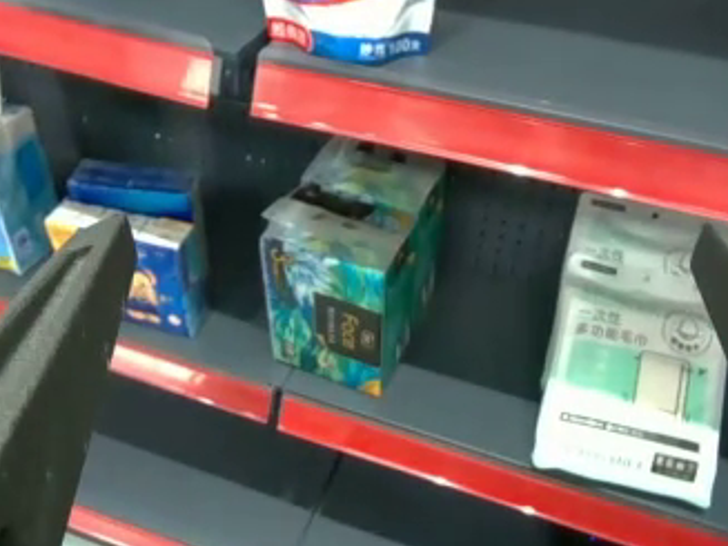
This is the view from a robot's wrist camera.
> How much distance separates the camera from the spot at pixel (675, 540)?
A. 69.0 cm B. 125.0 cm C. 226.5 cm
A.
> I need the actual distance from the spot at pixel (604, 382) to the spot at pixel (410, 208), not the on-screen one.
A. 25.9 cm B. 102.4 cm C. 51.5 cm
A.
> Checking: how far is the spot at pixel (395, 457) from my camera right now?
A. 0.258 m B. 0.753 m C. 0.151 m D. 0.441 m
B.
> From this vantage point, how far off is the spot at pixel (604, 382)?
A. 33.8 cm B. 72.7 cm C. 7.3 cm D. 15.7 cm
B.
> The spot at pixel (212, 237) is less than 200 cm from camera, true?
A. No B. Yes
B.
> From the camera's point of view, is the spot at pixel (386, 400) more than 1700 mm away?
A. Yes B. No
B.
